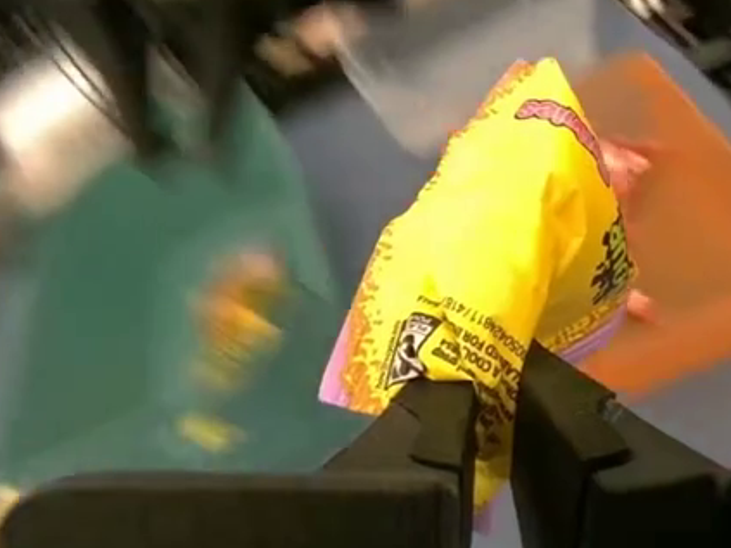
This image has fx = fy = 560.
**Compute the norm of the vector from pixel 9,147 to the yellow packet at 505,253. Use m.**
Roughly 2.031 meters in a straight line.

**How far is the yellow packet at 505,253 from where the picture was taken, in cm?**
The yellow packet at 505,253 sits about 8.4 centimeters away.

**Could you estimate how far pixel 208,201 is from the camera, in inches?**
19.3 inches from the camera.

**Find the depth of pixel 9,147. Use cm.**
Approximately 177.7 centimeters.

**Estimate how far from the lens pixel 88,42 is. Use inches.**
Its depth is about 9.1 inches.

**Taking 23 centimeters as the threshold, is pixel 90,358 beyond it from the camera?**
yes

